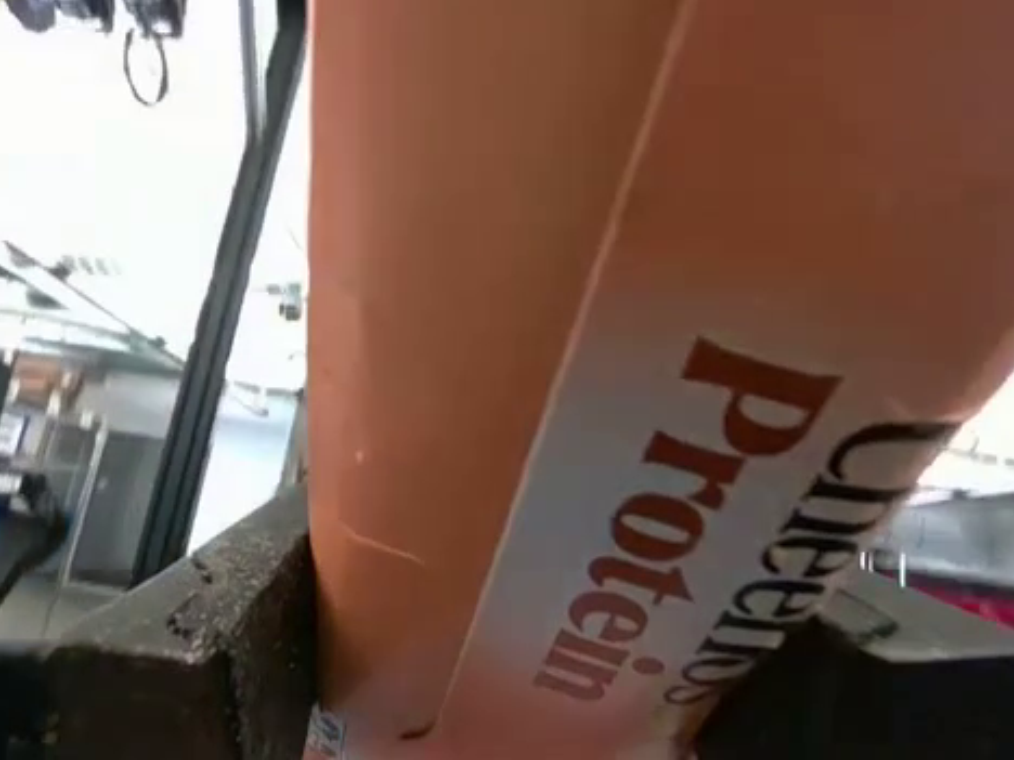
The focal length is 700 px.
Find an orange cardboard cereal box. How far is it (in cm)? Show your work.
Position in the image: (583, 304)
Endpoints: (308, 370), (1012, 370)
Size in pixels = 1012 - 308 = 704 px
Physical size ~ 5.4 cm
Distance from the camera = focal length * physical size / size in pixels = 700 * 5.4 / 704 = 5.4 cm
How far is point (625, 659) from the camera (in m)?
0.070
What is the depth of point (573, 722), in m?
0.077
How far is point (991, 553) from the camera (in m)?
4.002
